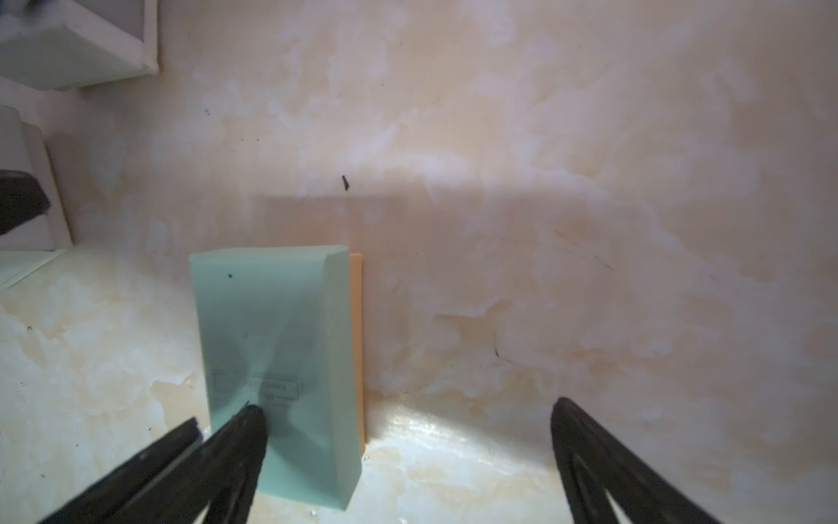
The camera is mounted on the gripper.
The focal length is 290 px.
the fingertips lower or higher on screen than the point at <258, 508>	higher
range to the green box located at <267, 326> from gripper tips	2 in
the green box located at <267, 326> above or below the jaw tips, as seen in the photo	above
